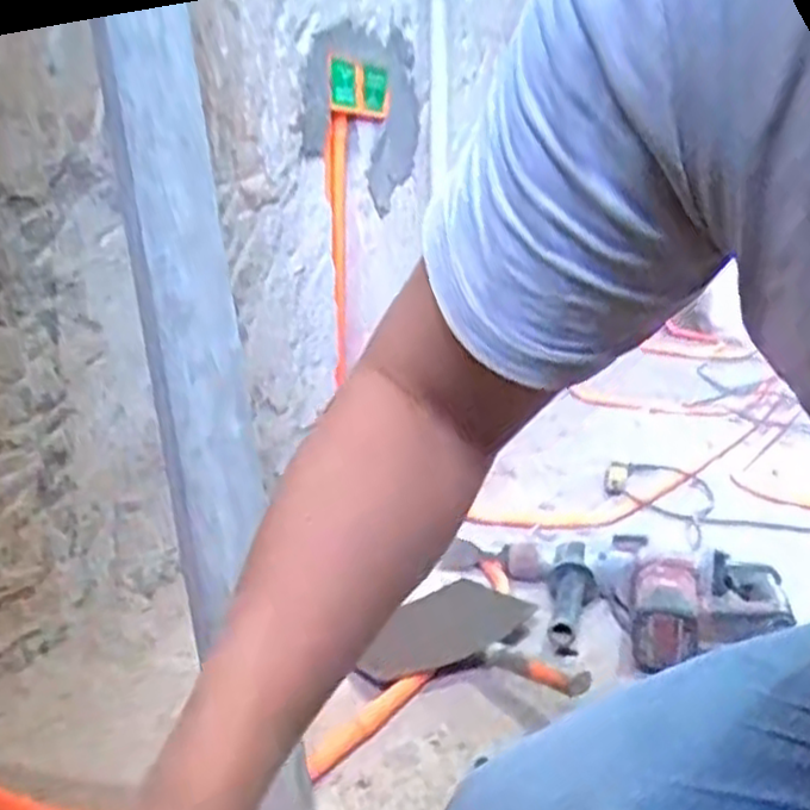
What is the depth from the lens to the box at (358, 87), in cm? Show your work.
Opposite edges: (356, 60), (356, 116)
Real span across the line of sight: about 9.5 cm
Span in the image = 116 - 60 = 56 px
Focal length: about 830 px
Distance from the camera = focal length * real span / span in the image = 830 * 9.5 / 56 = 140.8 cm
